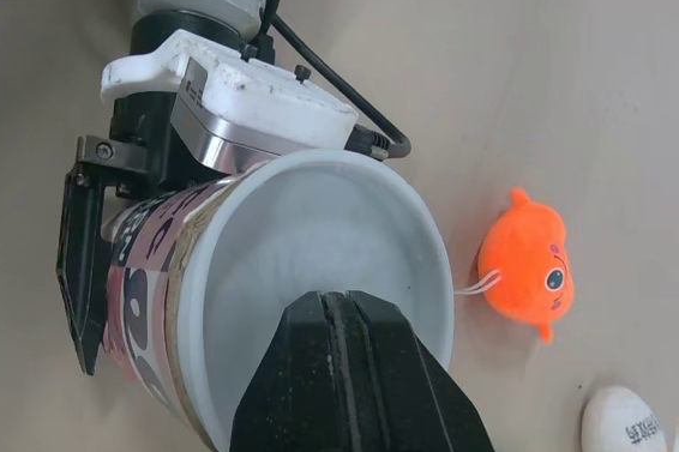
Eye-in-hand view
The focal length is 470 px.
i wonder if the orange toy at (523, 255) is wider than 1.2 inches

yes

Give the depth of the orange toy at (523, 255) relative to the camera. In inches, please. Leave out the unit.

12.2

